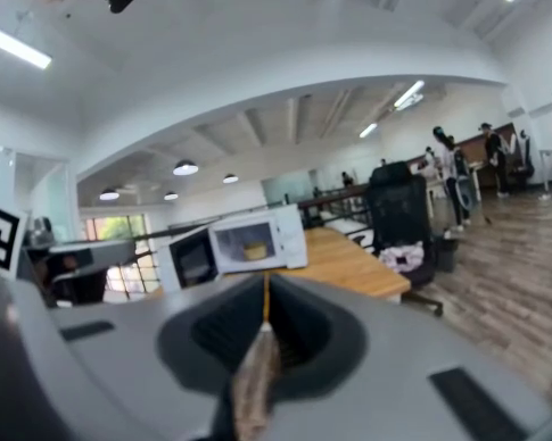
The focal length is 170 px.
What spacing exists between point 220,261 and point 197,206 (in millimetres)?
6204

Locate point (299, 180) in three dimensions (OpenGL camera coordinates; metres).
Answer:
(0.924, 1.523, -6.371)

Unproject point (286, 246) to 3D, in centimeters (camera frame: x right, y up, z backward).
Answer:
(4.3, -10.7, -71.9)

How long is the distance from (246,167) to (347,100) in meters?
4.25

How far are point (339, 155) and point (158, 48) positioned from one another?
21.049 ft

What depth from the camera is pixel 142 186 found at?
16.383 feet

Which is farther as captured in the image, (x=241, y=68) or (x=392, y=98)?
(x=392, y=98)

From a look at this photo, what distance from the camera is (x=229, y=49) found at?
138.5 centimetres

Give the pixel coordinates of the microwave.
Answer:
(246, 243)

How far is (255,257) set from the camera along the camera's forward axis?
31.66 inches

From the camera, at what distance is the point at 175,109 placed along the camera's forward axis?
1524 millimetres

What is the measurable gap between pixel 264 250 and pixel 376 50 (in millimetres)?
2537

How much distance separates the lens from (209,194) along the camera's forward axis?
248.55 inches

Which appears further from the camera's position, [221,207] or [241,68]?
[221,207]

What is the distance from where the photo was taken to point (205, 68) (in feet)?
4.71

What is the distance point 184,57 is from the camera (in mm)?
1401

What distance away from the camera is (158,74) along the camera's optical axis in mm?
1449
